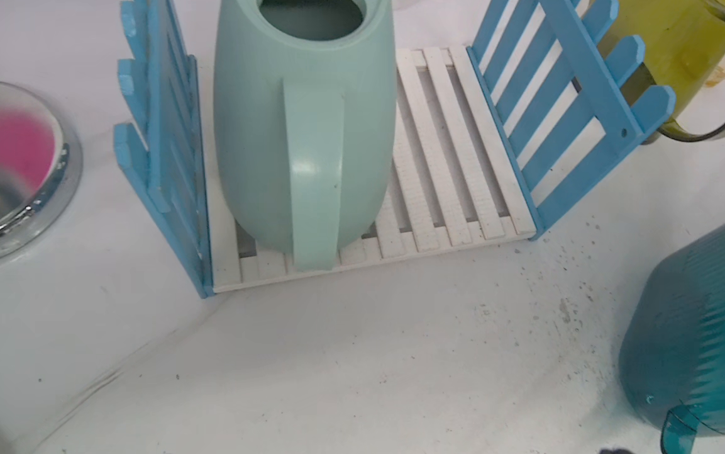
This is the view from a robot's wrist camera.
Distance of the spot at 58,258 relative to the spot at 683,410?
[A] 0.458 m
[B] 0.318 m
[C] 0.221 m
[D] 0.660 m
A
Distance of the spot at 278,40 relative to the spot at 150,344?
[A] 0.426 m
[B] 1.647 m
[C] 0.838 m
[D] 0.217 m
D
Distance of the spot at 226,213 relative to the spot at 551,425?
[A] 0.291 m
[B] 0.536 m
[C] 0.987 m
A
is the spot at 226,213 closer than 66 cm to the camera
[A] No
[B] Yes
B
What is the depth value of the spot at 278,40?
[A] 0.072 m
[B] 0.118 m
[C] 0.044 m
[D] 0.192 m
D
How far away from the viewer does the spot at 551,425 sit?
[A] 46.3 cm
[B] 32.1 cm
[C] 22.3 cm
B
